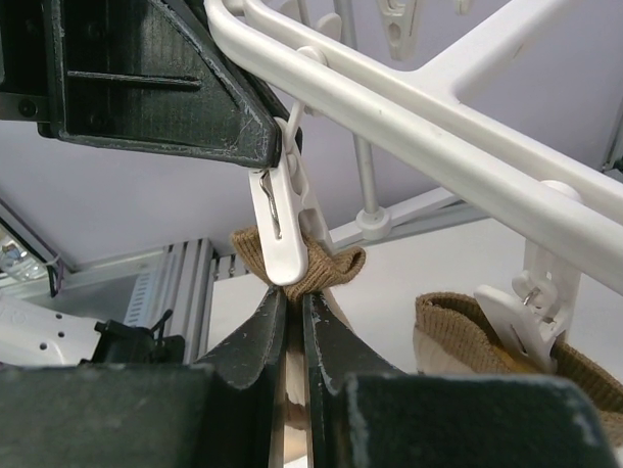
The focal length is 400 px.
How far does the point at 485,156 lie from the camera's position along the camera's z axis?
8.9 cm

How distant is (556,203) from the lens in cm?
8.3

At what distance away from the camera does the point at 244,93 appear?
123 millimetres

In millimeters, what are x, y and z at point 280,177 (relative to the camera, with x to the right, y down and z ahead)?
(-10, -17, 124)

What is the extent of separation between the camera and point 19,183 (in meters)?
0.638

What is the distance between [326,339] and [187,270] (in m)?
0.648

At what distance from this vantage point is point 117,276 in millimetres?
729

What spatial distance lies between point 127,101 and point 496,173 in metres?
0.123

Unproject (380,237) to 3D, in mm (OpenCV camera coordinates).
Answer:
(113, 6, 659)

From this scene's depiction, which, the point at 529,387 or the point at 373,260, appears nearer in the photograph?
the point at 529,387

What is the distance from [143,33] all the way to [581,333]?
1.751 ft

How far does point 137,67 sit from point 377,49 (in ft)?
1.521

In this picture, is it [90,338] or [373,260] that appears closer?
[90,338]

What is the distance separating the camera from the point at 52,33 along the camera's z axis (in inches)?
5.20

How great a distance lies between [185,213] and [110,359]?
0.329 meters

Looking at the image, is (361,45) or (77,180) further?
(77,180)

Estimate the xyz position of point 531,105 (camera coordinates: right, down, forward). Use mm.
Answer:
(332, -193, 603)

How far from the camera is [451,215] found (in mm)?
658

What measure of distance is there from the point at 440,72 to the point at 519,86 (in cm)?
57.9

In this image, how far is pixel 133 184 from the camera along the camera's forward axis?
2.160ft

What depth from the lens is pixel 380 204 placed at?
0.706 metres

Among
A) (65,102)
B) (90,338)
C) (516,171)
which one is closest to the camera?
(516,171)

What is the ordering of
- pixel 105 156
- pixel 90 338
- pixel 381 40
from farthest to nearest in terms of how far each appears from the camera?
pixel 105 156, pixel 381 40, pixel 90 338
